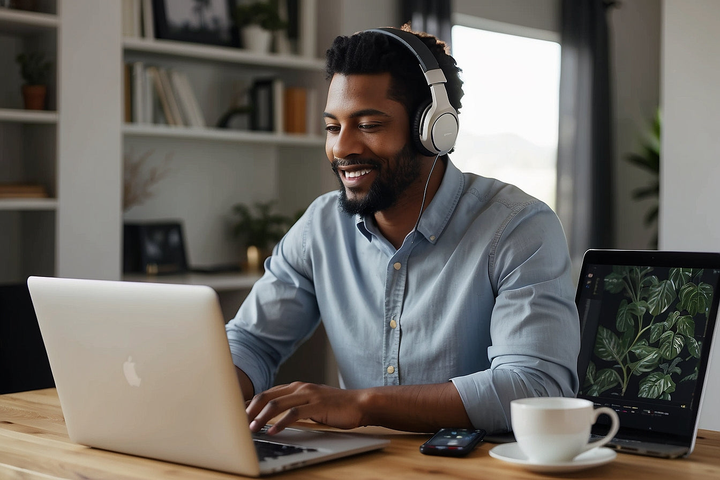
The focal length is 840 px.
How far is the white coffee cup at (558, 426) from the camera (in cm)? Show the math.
Opposite edges: (512, 430), (619, 424)
True size ≈ 12.4 cm
Apparent size = √((619 - 512)² + (430 - 424)²) = 107 px
Distance = focal length · true size / apparent size = 840 · 12.4 / 107 = 97.3 cm
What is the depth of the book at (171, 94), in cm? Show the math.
Opposite edges: (159, 68), (181, 126)
True size ≈ 26.0 cm
Apparent size = √((181 - 159)² + (126 - 68)²) = 62 px
Distance = focal length · true size / apparent size = 840 · 26.0 / 62 = 352.3 cm
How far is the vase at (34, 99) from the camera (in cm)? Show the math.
Opposite edges: (34, 84), (34, 110)
True size ≈ 9.3 cm
Apparent size = 110 - 84 = 26 px
Distance = focal length · true size / apparent size = 840 · 9.3 / 26 = 300.5 cm
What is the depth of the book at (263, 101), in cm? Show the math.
Opposite edges: (261, 78), (262, 131)
True size ≈ 24.1 cm
Apparent size = √((262 - 261)² + (131 - 78)²) = 53 px
Distance = focal length · true size / apparent size = 840 · 24.1 / 53 = 382.0 cm
